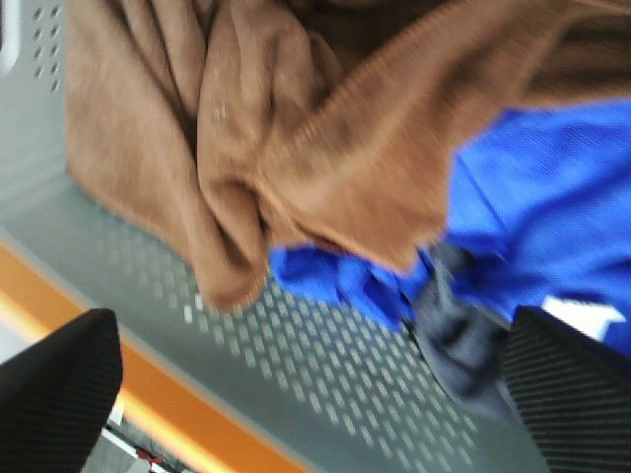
Operator: how far left right up down to get on the grey perforated basket at (325,355)
[centimetres] Roughly is fine. Reply in plain English.
Robot: To point right at the grey perforated basket at (325,355), I need to shift 1 centimeter to the right and 11 centimeters down.
Operator: The distance from the gripper fingertips to the blue cloth at (552,216) is what? [centimetres] Roughly is fine. Reply in plain English.
Robot: Measured from the fingertips, the blue cloth at (552,216) is 17 centimeters away.
Operator: Robot self-check: advance 6 centimeters in gripper direction; still short of the grey perforated basket at (325,355)?
Robot: yes
